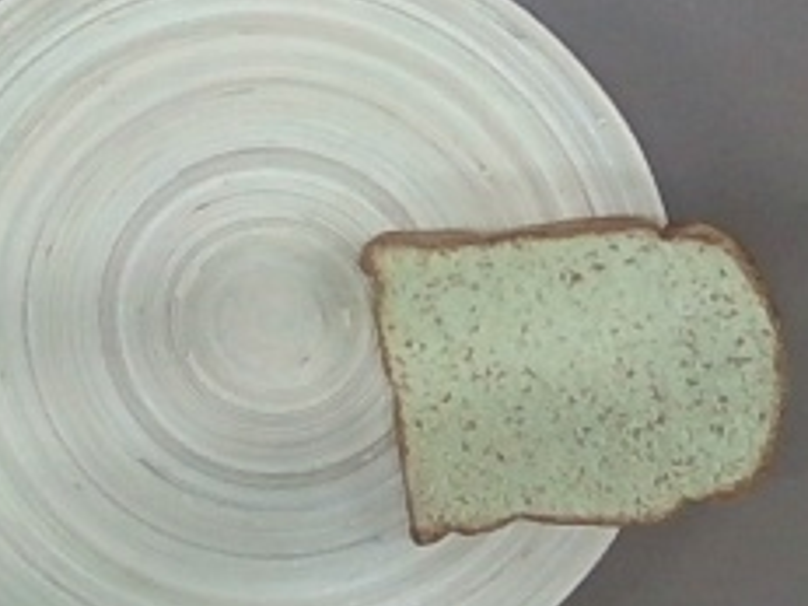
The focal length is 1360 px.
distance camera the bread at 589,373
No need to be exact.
around 48 cm
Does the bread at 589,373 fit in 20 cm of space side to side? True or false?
true
